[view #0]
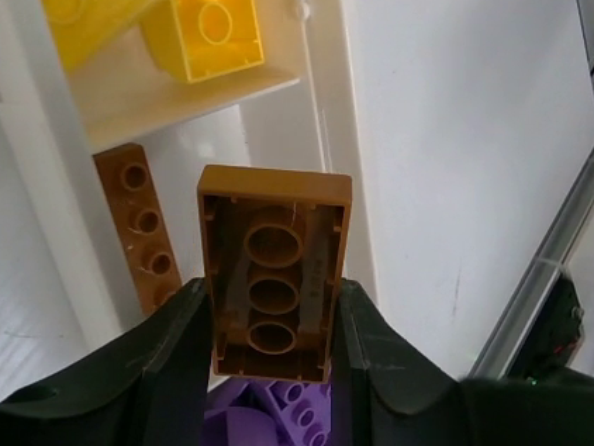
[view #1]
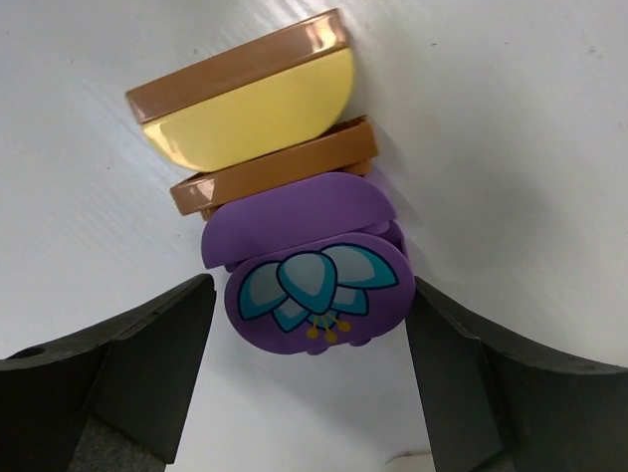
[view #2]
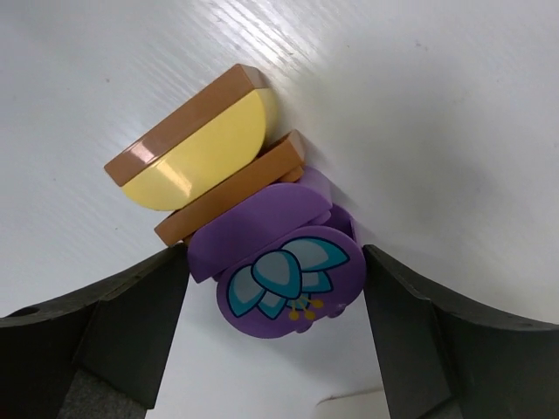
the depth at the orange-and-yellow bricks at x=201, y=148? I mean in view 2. 118 mm
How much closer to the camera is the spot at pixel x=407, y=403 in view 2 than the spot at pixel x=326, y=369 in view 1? 82 mm
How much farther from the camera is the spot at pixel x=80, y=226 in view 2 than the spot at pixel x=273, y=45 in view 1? 70 mm
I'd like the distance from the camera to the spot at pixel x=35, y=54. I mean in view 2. 143 mm
